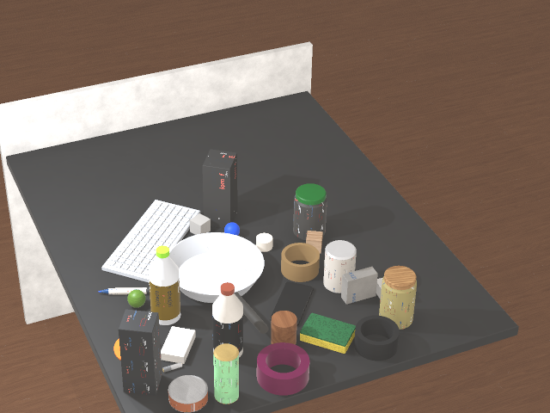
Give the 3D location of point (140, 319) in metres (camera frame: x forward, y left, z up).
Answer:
(2.460, 0.282, -0.237)

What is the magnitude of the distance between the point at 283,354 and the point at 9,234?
1.686m

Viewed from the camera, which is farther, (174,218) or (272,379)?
(174,218)

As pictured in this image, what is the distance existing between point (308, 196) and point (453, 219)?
130.5cm

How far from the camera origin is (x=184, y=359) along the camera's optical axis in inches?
102.78

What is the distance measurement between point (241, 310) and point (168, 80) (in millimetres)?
1005

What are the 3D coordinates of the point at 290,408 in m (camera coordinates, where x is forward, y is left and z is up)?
(3.367, -0.046, -0.578)

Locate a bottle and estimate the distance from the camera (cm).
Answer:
(164, 287), 265.2 cm

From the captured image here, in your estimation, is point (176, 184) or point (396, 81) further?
point (396, 81)

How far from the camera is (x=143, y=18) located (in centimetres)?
528.2

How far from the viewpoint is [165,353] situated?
8.569 ft

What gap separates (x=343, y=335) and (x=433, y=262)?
1.267 feet

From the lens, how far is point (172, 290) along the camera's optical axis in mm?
2665

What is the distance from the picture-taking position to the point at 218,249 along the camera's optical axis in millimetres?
2933

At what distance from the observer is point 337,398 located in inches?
133.88

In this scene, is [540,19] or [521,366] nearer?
[521,366]

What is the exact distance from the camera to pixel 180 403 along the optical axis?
2.479 meters

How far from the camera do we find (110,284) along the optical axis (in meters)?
2.833
